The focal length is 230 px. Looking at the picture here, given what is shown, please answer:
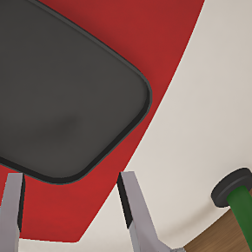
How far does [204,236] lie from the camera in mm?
527

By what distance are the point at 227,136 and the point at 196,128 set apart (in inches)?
2.51

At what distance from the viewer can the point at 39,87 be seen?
185 millimetres

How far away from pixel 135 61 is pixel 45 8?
9.1 cm

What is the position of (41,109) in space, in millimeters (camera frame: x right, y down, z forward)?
(-78, -16, 198)

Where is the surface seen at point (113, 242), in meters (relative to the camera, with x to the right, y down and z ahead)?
(-0.015, 0.233, 0.417)

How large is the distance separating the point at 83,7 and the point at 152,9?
5.8 centimetres

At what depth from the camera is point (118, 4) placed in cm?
16.5

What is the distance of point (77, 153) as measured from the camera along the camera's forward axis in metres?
0.243

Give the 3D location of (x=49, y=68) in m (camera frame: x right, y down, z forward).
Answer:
(-0.063, -0.049, 0.177)

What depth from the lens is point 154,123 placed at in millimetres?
250

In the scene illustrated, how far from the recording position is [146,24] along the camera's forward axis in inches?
7.13

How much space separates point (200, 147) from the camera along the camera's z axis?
0.972ft

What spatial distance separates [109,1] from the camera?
161mm

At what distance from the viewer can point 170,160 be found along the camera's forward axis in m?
0.296
